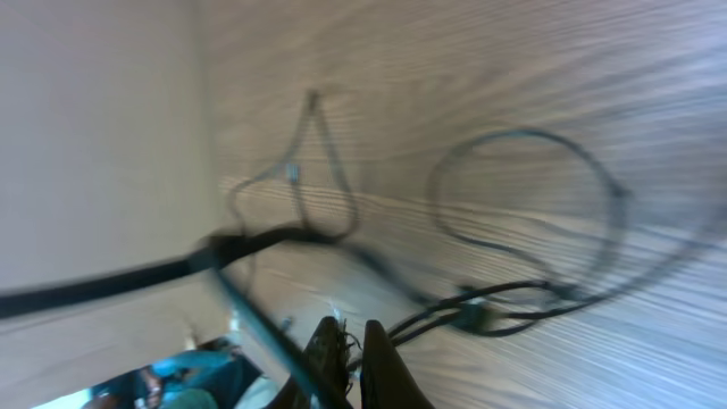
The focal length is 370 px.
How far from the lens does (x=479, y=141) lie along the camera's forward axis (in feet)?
1.08

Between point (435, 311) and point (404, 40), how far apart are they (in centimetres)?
28.7

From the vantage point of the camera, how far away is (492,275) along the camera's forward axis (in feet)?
1.12

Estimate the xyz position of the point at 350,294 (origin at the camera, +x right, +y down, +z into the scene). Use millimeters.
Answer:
(-14, 128, 512)

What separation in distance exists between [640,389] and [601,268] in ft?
0.29

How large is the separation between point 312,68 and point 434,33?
0.20m

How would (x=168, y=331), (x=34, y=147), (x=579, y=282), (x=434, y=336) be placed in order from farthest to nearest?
(x=168, y=331), (x=34, y=147), (x=434, y=336), (x=579, y=282)

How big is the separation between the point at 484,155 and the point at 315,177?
270 mm

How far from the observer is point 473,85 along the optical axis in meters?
0.33

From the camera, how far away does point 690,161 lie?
226 mm

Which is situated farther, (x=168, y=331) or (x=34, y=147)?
(x=168, y=331)

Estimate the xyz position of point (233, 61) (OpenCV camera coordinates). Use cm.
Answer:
(-23.2, -25.7, 67.0)

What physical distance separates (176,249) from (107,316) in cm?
17.3

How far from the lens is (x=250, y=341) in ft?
2.69

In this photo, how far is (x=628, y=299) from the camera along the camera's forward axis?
0.26 metres

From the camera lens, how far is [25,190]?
0.61 metres

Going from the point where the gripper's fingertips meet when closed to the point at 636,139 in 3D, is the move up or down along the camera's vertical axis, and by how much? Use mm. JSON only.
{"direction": "up", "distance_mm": 77}

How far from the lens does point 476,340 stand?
0.37 metres

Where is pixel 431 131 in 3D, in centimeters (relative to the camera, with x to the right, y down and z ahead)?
(7.0, -7.1, 36.8)

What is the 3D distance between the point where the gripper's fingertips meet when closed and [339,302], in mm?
457

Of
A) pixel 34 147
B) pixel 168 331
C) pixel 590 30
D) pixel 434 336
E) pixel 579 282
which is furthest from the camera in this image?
pixel 168 331

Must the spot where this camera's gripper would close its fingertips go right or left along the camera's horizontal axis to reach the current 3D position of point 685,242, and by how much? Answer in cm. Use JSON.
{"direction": "right", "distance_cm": 20.8}

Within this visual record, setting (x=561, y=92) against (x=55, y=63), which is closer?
(x=561, y=92)

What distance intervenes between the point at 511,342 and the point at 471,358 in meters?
0.05

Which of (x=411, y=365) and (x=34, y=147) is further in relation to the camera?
(x=34, y=147)

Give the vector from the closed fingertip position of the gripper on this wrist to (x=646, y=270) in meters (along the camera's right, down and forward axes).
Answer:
(0.197, 0.012, 0.156)

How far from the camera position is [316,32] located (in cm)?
47.9
